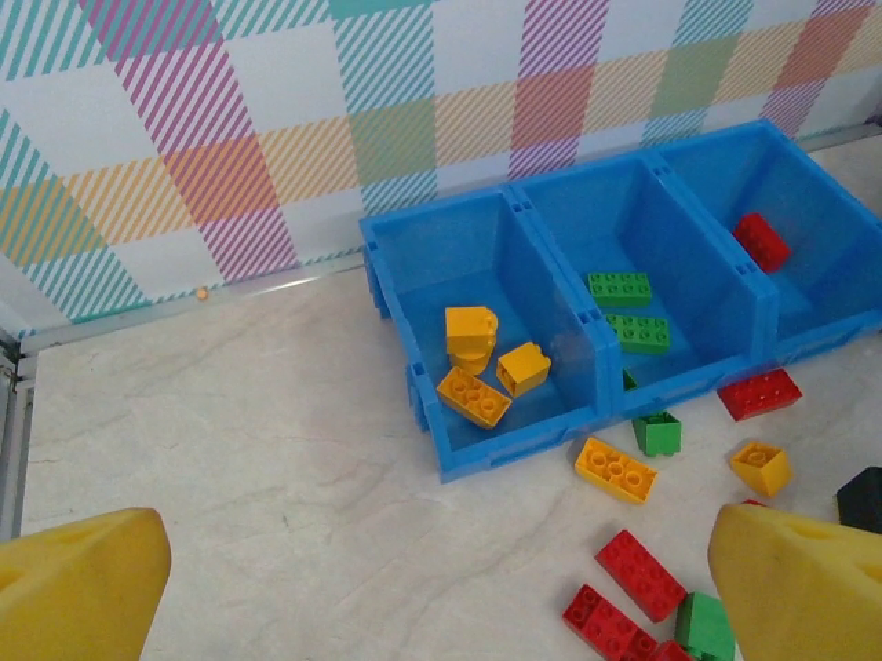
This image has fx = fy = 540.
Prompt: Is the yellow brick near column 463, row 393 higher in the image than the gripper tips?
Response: Yes.

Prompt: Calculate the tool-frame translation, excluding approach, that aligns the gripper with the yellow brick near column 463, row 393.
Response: The in-plane displacement from the gripper axis to the yellow brick near column 463, row 393 amounts to 2.8 centimetres to the right and 20.0 centimetres down.

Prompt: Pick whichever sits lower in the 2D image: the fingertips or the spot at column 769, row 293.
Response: In the 2D image, the fingertips appear lower than the spot at column 769, row 293.

